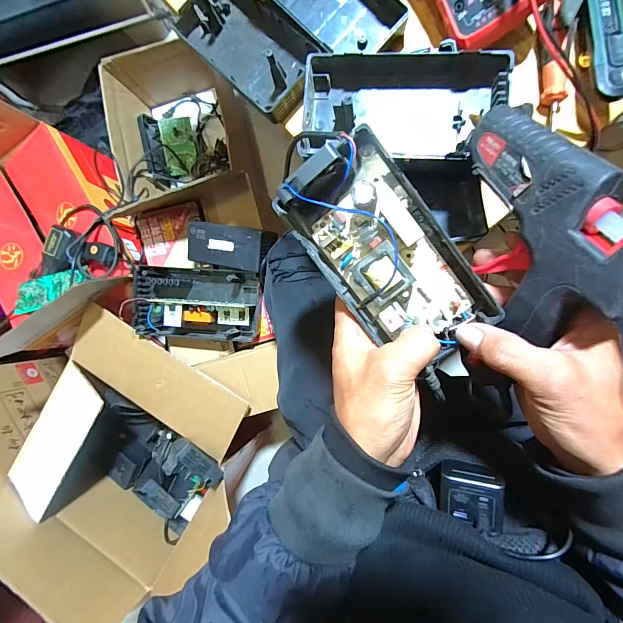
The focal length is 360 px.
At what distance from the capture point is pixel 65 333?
31.68 inches

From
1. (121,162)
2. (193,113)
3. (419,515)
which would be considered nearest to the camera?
(419,515)

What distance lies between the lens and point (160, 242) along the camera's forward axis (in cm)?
71.9

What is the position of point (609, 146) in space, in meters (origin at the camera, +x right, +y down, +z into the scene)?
(0.674, -0.374, 0.771)

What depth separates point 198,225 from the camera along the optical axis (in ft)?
2.11

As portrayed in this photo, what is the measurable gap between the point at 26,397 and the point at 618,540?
1129 mm

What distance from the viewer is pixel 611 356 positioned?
21.1 cm

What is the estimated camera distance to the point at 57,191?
782 mm

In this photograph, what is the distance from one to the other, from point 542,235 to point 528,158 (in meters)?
0.05

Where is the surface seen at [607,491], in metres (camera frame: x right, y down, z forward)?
(0.180, 0.109, 0.210)

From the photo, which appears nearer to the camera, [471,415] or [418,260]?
[418,260]

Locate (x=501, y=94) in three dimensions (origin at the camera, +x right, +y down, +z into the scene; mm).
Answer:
(157, -179, 286)

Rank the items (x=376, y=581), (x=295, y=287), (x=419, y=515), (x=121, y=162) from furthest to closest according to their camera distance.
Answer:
(x=121, y=162) > (x=295, y=287) > (x=419, y=515) > (x=376, y=581)

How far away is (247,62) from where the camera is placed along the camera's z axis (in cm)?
38.7

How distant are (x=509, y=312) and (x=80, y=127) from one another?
1234 mm

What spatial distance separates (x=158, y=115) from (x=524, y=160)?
1025 millimetres

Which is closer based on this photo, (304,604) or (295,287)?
(304,604)

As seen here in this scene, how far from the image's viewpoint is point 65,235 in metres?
0.73

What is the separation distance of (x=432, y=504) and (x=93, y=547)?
0.73 m

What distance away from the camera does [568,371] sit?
0.674 feet

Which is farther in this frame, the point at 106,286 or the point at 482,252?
the point at 106,286

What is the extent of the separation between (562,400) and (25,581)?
0.85 meters

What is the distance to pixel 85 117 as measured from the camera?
3.366ft
